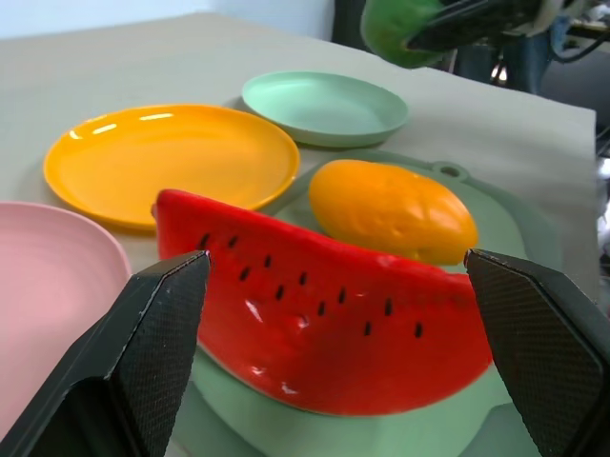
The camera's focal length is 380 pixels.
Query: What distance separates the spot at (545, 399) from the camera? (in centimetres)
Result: 6.9 cm
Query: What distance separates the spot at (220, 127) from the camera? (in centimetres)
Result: 38.4 cm
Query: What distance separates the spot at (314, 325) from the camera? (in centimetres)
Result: 14.6 cm
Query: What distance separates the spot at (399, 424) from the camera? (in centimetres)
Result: 17.0 cm
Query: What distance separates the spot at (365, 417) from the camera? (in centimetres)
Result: 16.9 cm
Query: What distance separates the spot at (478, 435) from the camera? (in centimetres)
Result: 17.2 cm
